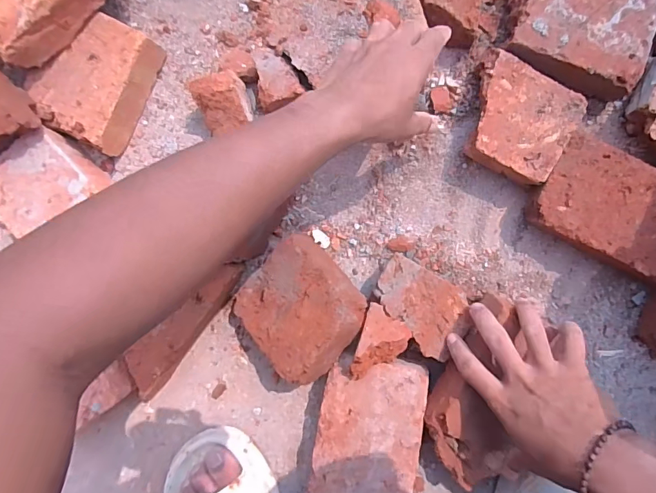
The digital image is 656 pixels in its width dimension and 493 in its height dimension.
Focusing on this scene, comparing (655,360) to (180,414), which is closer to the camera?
(655,360)

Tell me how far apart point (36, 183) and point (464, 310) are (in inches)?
19.05

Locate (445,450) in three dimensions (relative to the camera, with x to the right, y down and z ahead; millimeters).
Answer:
(120, 204, 442)

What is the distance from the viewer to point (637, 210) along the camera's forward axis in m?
0.404

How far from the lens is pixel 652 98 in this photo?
1.292ft

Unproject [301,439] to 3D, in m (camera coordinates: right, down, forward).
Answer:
(-0.027, 0.220, 0.526)

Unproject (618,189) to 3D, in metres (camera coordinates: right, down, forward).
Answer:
(0.294, -0.057, 0.407)

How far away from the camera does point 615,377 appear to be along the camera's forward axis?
45.4cm

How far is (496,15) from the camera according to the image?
0.454 m

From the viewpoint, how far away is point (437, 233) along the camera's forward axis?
1.598ft

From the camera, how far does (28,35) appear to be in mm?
458

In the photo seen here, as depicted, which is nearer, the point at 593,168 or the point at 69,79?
the point at 593,168

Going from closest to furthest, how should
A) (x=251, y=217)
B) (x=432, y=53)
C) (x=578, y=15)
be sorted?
(x=251, y=217), (x=432, y=53), (x=578, y=15)

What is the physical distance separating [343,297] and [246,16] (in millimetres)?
353

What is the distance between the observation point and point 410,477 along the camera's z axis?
0.451m

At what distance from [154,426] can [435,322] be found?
0.356m

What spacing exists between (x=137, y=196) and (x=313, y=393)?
0.352 metres

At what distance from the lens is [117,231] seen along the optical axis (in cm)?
22.9

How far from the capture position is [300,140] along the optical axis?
0.990 ft

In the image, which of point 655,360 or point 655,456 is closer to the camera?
point 655,456

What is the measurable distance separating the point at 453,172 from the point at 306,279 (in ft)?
0.676

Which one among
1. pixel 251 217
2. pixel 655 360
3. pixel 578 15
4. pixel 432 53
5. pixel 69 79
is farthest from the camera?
pixel 69 79

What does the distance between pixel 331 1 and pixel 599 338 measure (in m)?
0.466
